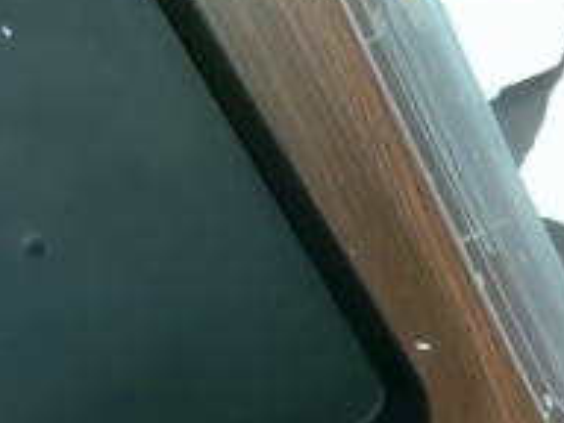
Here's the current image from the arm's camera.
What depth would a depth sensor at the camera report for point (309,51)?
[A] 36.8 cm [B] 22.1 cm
A
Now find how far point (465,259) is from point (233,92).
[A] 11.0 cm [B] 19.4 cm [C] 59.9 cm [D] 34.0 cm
A
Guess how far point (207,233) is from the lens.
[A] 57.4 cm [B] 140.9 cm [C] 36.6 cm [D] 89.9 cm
C
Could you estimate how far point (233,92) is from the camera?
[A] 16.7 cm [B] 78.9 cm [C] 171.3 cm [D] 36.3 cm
D
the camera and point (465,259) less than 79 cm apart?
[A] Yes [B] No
A
